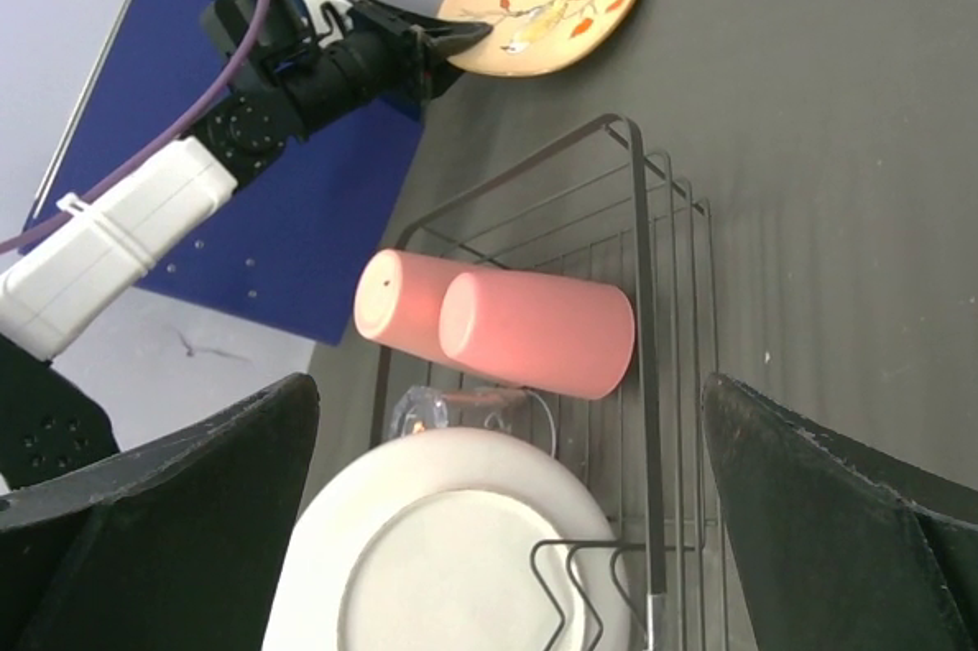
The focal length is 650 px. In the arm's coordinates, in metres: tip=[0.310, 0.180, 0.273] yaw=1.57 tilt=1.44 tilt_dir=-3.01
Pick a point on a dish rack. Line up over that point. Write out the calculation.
Dish rack: pixel (655, 480)
Spot straight below the gripper: (879, 532)
Gap right in the picture ≈ -0.050 m
Gap up in the picture ≈ 0.012 m
Picture right, in the arm's axes = (cos(yaw), sin(yaw)) = (cos(1.57), sin(1.57)) = (0.001, 1.000)
Picture up, in the arm's axes = (-sin(yaw), cos(yaw)) = (-1.000, 0.001)
Move = gap right × picture right + gap up × picture up = -0.050 × (0.001, 1.000) + 0.012 × (-1.000, 0.001) = (-0.012, -0.050) m
Goal = tip + move = (0.310, 0.180) + (-0.012, -0.050) = (0.298, 0.130) m
Length of the move = √((-0.012)² + (-0.050)²) = 0.051 m
Lined up already (within 0.02 m)? 0.051 ≥ 0.02, so no
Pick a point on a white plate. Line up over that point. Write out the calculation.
White plate: pixel (411, 590)
Spot straight below the gripper: (879, 532)
Gap right in the picture ≈ -0.196 m
Gap up in the picture ≈ -0.023 m
Picture right, in the arm's axes = (cos(yaw), sin(yaw)) = (cos(1.57), sin(1.57)) = (0.001, 1.000)
Picture up, in the arm's axes = (-sin(yaw), cos(yaw)) = (-1.000, 0.001)
Move = gap right × picture right + gap up × picture up = -0.196 × (0.001, 1.000) + (-0.023) × (-1.000, 0.001) = (0.023, -0.196) m
Goal = tip + move = (0.310, 0.180) + (0.023, -0.196) = (0.333, -0.016) m
Length of the move = √(0.023² + (-0.196)²) = 0.197 m
Lined up already (within 0.02 m)? 0.197 ≥ 0.02, so no
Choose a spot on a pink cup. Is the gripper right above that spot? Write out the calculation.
Pink cup: pixel (549, 332)
Spot straight below the gripper: (879, 532)
Gap right in the picture ≈ -0.125 m
Gap up in the picture ≈ 0.116 m
Picture right, in the arm's axes = (cos(yaw), sin(yaw)) = (cos(1.57), sin(1.57)) = (0.001, 1.000)
Picture up, in the arm's axes = (-sin(yaw), cos(yaw)) = (-1.000, 0.001)
Move = gap right × picture right + gap up × picture up = -0.125 × (0.001, 1.000) + 0.116 × (-1.000, 0.001) = (-0.116, -0.125) m
Goal = tip + move = (0.310, 0.180) + (-0.116, -0.125) = (0.194, 0.055) m
Length of the move = √((-0.116)² + (-0.125)²) = 0.171 m
Lined up (within 0.02 m)? 0.171 ≥ 0.02, so no
